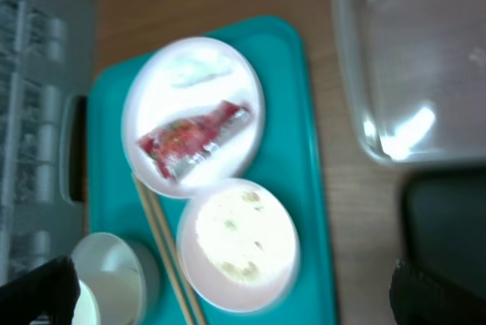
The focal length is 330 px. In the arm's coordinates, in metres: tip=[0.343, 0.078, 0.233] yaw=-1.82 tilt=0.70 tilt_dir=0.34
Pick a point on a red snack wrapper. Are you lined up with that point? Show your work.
Red snack wrapper: pixel (180, 142)
Where the gripper would land if lowered straight down: (341, 223)
Offset right in the image ~ -0.171 m
Offset up in the image ~ 0.087 m
Image right, in the arm's axes = (cos(yaw), sin(yaw)) = (cos(-1.82), sin(-1.82)) = (-0.247, -0.969)
Image up, in the arm's axes = (-sin(yaw), cos(yaw)) = (0.969, -0.247)
Move = offset right * image right + offset up * image up = -0.171 * (-0.247, -0.969) + 0.087 * (0.969, -0.247) = (0.127, 0.144) m
New position = tip + move = (0.343, 0.078) + (0.127, 0.144) = (0.470, 0.222) m
Length of the move = sqrt(0.127**2 + 0.144**2) = 0.192 m
Lined up (within 0.02 m)? 0.192 >= 0.02, so no
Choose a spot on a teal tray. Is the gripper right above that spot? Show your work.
Teal tray: pixel (286, 166)
Where the gripper would land if lowered straight down: (341, 223)
Offset right in the image ~ -0.053 m
Offset up in the image ~ 0.057 m
Image right, in the arm's axes = (cos(yaw), sin(yaw)) = (cos(-1.82), sin(-1.82)) = (-0.247, -0.969)
Image up, in the arm's axes = (-sin(yaw), cos(yaw)) = (0.969, -0.247)
Move = offset right * image right + offset up * image up = -0.053 * (-0.247, -0.969) + 0.057 * (0.969, -0.247) = (0.068, 0.037) m
New position = tip + move = (0.343, 0.078) + (0.068, 0.037) = (0.411, 0.115) m
Length of the move = sqrt(0.068**2 + 0.037**2) = 0.077 m
Lined up (within 0.02 m)? 0.077 >= 0.02, so no
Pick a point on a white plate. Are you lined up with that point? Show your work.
White plate: pixel (160, 103)
Where the gripper would land if lowered straight down: (341, 223)
Offset right in the image ~ -0.208 m
Offset up in the image ~ 0.139 m
Image right, in the arm's axes = (cos(yaw), sin(yaw)) = (cos(-1.82), sin(-1.82)) = (-0.247, -0.969)
Image up, in the arm's axes = (-sin(yaw), cos(yaw)) = (0.969, -0.247)
Move = offset right * image right + offset up * image up = -0.208 * (-0.247, -0.969) + 0.139 * (0.969, -0.247) = (0.186, 0.167) m
New position = tip + move = (0.343, 0.078) + (0.186, 0.167) = (0.529, 0.245) m
Length of the move = sqrt(0.186**2 + 0.167**2) = 0.250 m
Lined up (within 0.02 m)? 0.250 >= 0.02, so no
